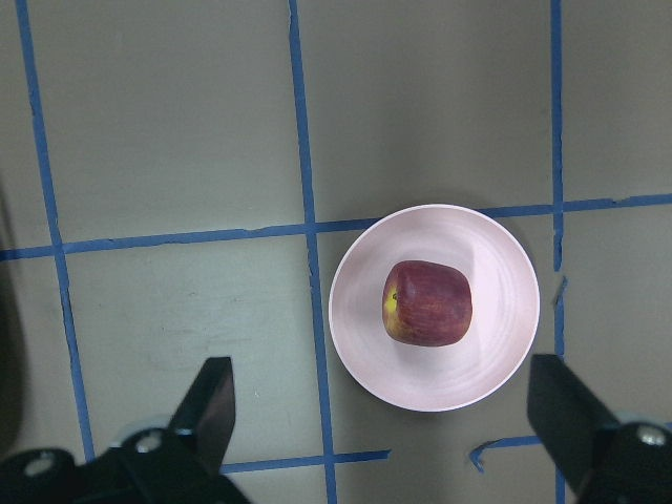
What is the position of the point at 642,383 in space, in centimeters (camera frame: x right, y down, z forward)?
(30.7, 13.8, 50.4)

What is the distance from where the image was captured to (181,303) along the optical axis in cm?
47.7

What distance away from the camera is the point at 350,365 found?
1.519ft

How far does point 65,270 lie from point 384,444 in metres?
0.358

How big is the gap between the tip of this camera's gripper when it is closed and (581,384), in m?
0.060

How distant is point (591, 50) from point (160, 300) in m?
0.473

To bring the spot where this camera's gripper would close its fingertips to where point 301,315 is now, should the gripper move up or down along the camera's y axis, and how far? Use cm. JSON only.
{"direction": "down", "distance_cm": 2.6}

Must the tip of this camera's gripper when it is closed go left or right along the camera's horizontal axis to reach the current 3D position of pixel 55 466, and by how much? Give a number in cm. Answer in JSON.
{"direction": "left", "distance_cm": 6.6}

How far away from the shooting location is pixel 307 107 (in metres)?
0.457

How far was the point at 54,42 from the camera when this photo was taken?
1.445ft

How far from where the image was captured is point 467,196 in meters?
0.473

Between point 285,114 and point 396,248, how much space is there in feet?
0.535

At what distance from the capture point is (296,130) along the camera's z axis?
1.506 ft

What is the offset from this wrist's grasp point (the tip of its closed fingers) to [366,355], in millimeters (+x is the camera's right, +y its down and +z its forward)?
(10, 64, 319)

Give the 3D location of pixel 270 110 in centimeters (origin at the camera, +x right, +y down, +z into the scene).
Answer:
(-6.9, -12.9, 45.6)

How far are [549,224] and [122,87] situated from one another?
422 millimetres

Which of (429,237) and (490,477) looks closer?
(429,237)

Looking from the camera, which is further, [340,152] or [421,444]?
[421,444]

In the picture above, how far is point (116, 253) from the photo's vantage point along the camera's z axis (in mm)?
468

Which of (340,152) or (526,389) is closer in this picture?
(340,152)

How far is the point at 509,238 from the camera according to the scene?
451 mm

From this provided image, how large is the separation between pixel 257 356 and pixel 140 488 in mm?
409

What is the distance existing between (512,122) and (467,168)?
0.060 metres

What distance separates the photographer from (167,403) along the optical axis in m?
0.490

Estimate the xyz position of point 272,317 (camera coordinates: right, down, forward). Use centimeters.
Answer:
(-7.1, 6.6, 48.2)
